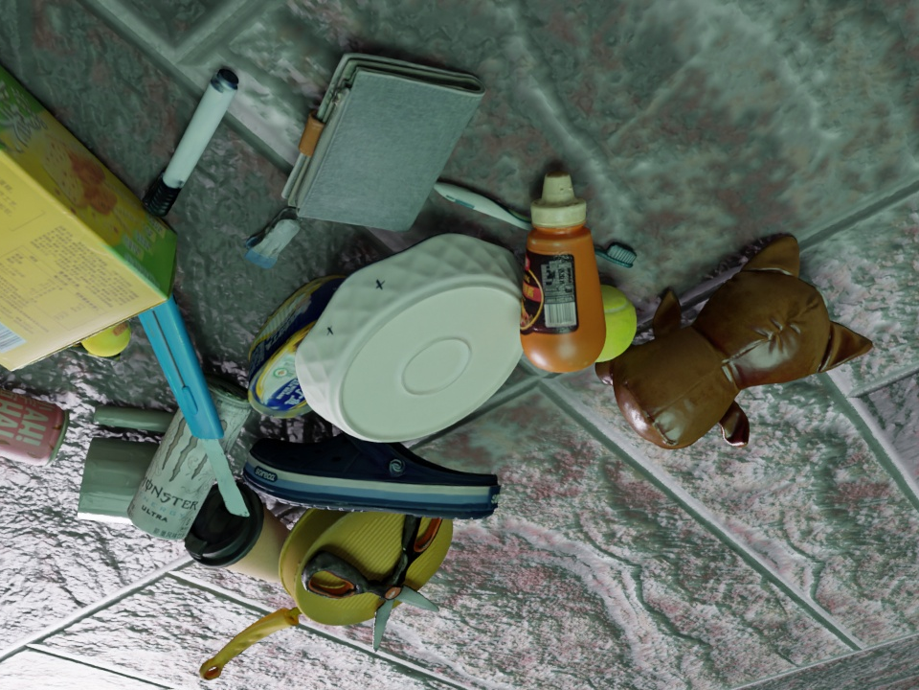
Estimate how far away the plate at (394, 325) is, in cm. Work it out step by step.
Opposite edges: (296, 351), (523, 351)
Physical span across the line of sight ≈ 18.3 cm
Span in pixels = 523 - 296 = 227 px
Focal length ≈ 880 px
Depth = focal length × physical span / span in pixels = 880 × 18.3 / 227 = 70.9 cm
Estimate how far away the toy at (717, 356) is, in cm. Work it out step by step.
Opposite edges: (629, 424), (814, 285)
Physical span across the line of sight ≈ 19.6 cm
Span in pixels = √((814 - 629)² + (424 - 285)²) = 231 px
Depth = focal length × physical span / span in pixels = 880 × 19.6 / 231 = 74.7 cm
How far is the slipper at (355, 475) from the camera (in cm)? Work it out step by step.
Opposite edges: (246, 462), (500, 489)
Physical span across the line of sight ≈ 24.2 cm
Span in pixels = √((500 - 246)² + (489 - 462)²) = 255 px
Depth = focal length × physical span / span in pixels = 880 × 24.2 / 255 = 83.5 cm
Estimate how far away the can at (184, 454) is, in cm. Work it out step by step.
Opposite edges: (229, 382), (149, 534)
Physical span across the line of sight ≈ 15.4 cm
Span in pixels = √((229 - 149)² + (534 - 382)²) = 172 px
Depth = focal length × physical span / span in pixels = 880 × 15.4 / 172 = 78.8 cm
